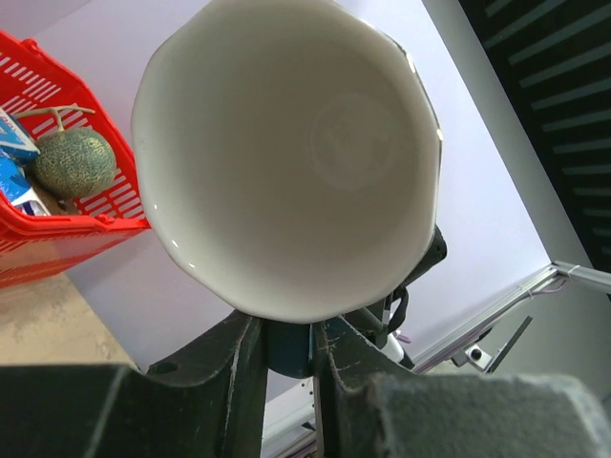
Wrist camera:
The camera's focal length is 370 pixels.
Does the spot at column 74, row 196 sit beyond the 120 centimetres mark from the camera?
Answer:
no
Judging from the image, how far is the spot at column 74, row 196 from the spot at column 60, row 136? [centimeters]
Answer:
9.5
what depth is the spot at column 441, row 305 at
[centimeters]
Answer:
88.8
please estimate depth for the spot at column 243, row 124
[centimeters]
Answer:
13.3
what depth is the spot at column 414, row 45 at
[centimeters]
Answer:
78.5
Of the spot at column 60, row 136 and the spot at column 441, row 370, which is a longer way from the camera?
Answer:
spot at column 441, row 370
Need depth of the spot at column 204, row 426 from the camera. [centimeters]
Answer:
5.2
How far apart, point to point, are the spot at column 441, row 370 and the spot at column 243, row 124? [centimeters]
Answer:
93.0
